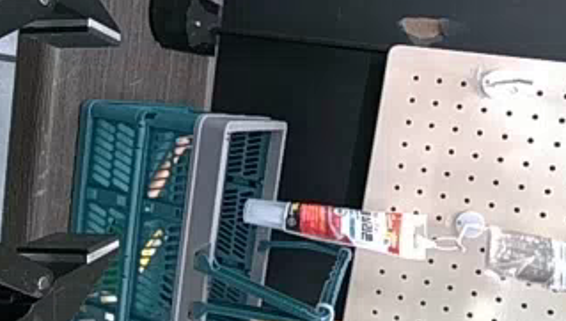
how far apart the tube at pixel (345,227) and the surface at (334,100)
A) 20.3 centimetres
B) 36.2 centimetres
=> A) 20.3 centimetres
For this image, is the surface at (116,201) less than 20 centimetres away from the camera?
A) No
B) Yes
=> A) No
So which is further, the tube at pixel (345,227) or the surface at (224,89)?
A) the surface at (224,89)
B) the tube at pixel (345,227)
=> A) the surface at (224,89)
